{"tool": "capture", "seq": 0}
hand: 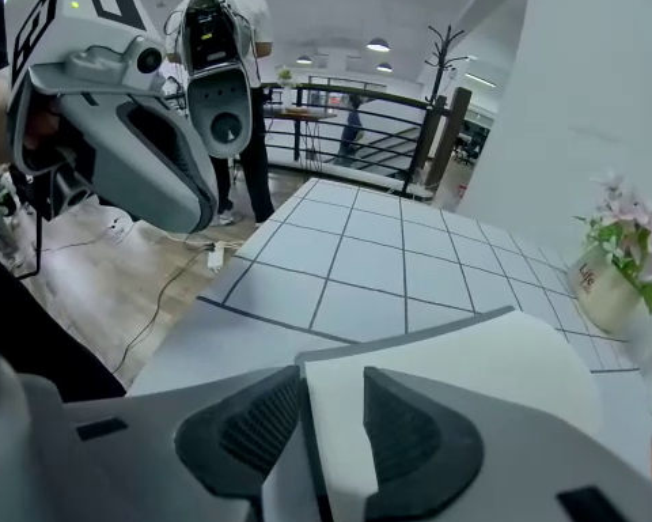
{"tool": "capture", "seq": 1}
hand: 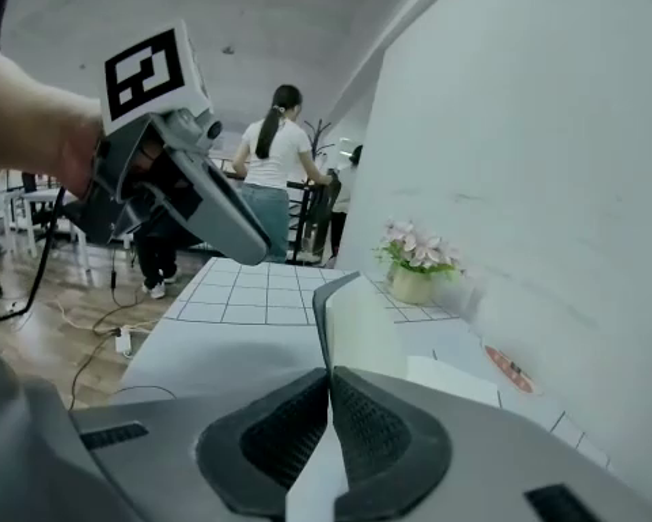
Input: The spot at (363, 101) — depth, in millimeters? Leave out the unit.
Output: 2189
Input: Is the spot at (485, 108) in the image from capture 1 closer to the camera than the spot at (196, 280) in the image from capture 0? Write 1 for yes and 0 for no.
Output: 1
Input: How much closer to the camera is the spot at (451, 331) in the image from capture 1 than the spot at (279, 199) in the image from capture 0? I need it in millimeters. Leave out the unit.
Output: 1530
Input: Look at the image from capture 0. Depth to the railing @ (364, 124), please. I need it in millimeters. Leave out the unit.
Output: 2083
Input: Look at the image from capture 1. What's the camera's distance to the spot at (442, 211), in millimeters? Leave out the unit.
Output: 571
